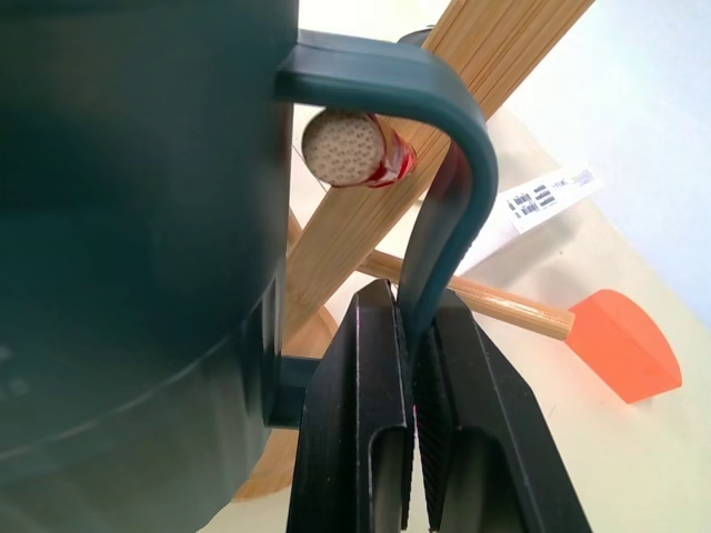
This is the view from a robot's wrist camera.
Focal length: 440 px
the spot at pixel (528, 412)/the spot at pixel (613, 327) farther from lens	the spot at pixel (613, 327)
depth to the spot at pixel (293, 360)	105 mm
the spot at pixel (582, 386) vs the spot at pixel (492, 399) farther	the spot at pixel (582, 386)
